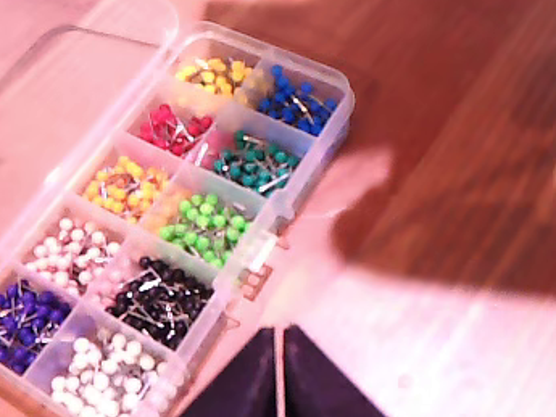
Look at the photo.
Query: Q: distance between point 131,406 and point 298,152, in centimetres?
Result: 8.8
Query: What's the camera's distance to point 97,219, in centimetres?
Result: 21.6
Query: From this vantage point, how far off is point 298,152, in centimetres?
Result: 22.3
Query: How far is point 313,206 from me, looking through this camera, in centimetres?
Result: 22.4
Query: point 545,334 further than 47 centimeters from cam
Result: Nope.
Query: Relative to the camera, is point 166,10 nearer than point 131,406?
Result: Nope.
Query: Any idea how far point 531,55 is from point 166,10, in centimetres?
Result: 13.0
